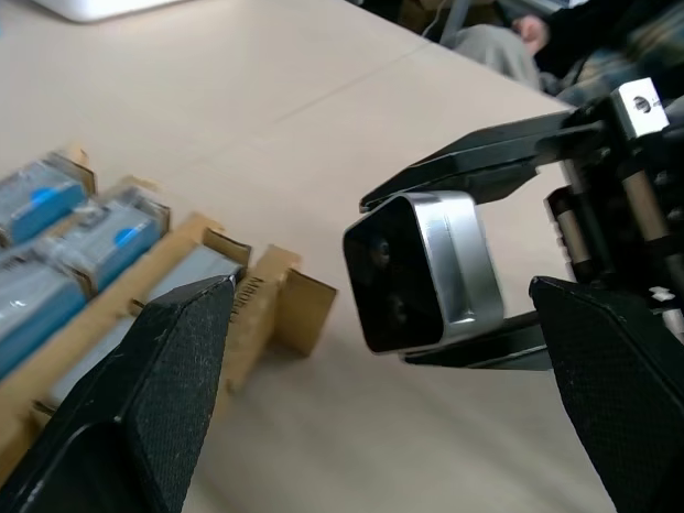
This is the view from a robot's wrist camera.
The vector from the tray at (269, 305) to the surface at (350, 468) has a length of 7.8 centimetres.
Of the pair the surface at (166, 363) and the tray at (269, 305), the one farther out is the tray at (269, 305).
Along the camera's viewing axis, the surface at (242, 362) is 18.2 centimetres out.
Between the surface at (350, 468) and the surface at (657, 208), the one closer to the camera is the surface at (657, 208).
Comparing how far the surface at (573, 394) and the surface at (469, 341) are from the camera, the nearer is the surface at (573, 394).
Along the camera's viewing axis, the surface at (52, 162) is 21.3 centimetres out.
